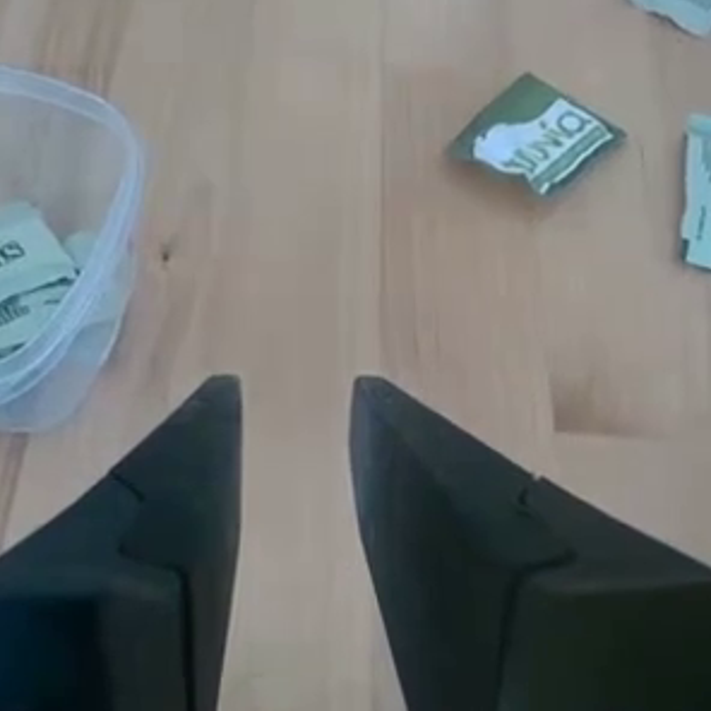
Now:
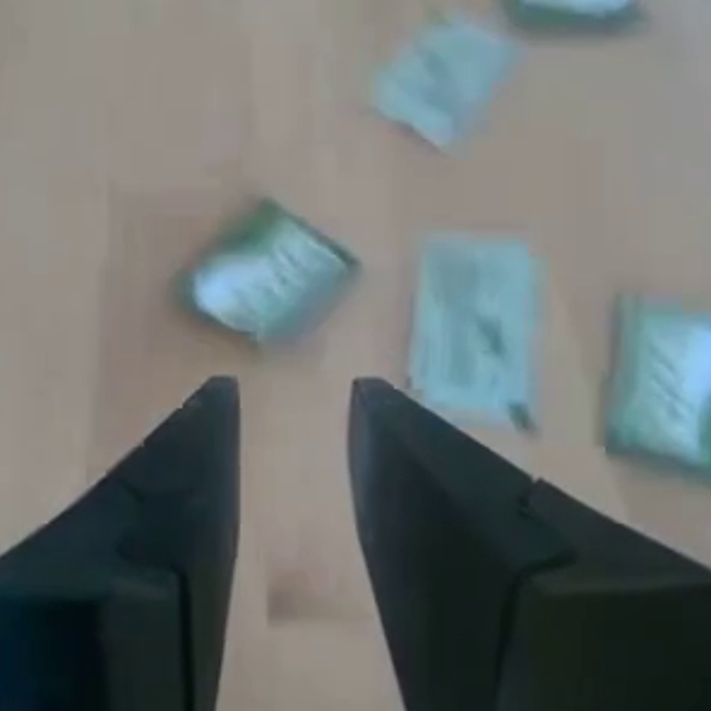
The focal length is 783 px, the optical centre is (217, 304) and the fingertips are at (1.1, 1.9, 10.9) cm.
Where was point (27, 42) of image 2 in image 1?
out of view
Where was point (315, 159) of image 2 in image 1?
[574, 44]
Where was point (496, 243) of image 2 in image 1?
out of view
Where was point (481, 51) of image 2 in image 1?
out of view
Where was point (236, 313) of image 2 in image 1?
[514, 170]
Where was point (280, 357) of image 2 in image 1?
[554, 212]
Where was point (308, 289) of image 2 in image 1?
[579, 155]
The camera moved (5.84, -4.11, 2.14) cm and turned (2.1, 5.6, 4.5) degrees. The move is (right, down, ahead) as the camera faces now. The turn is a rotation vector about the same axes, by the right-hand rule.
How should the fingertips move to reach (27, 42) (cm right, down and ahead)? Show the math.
In image 1: out of view, so can't triangulate
Depth ≈ 29.3 cm
Right of the camera = (x - centre x) × depth / focal length = (27 - 217) × 29.3 / 783 = -7.1 cm
Down from the camera = (y - centre y) × depth / focal length = (42 - 304) × 29.3 / 783 = -9.8 cm
From the fingertips = (right, down, depth) - fingertips = (-7.1, -9.8, 29.3) - (1.1, 1.9, 10.9) = (-8.2, -11.7, 18.4) cm
Between the fingers? no
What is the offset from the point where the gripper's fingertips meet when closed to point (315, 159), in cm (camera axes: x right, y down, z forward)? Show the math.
In image 1: (574, 44)
Lens distortion: small
Corrected for the turn = (574, 44) rotated by (-2.1, -5.6, -4.5) degrees = (463, 62)
Disparity in x = 463 - 315 = 148 px
Pixels from centre = 463 - 217 = 246 px
Depth = (focal length × move right - pixels from centre × move ahead) / disparity = (783 × 5.84 - 246 × 2.14) / 148 = (4572.72 - 526.44) / 148 = 4046.28 / 148 = 27.3 cm
Right of the camera = (x - centre x) × depth / focal length = (315 - 217) × 27.3 / 783 = 3.4 cm
Down from the camera = (y - centre y) × depth / focal length = (159 - 304) × 27.3 / 783 = -5.1 cm
From the fingertips = (right, down, depth) - fingertips = (3.4, -5.1, 27.3) - (1.1, 1.9, 10.9) = (2.3, -7.0, 16.4) cm
Between the fingers? no
